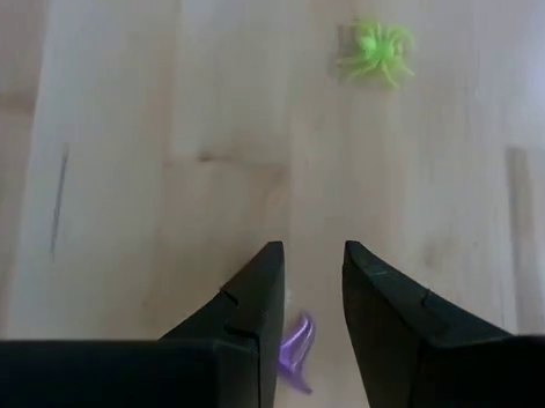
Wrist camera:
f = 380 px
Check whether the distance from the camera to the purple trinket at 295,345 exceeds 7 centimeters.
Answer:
yes
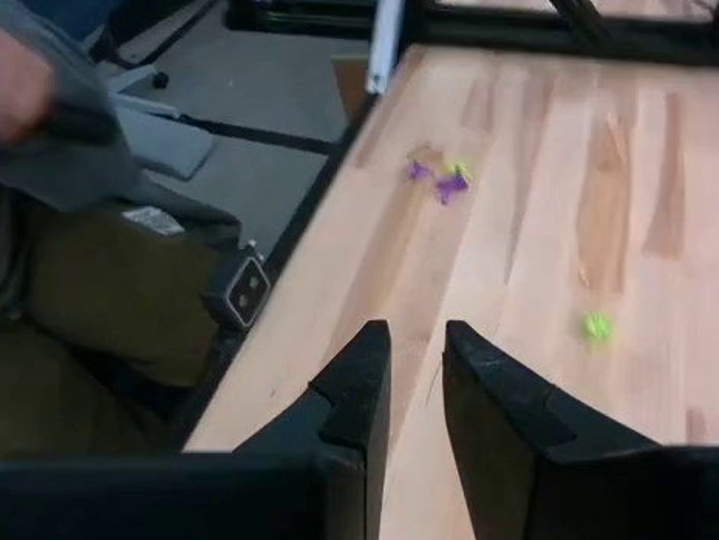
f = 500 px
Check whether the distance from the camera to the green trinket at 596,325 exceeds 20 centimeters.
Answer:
yes
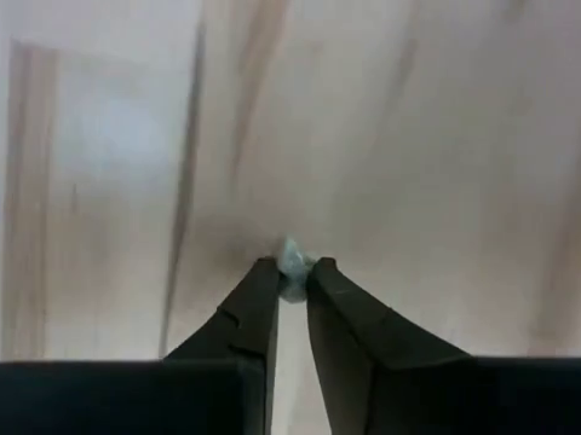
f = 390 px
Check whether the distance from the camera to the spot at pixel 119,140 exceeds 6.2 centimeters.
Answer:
yes
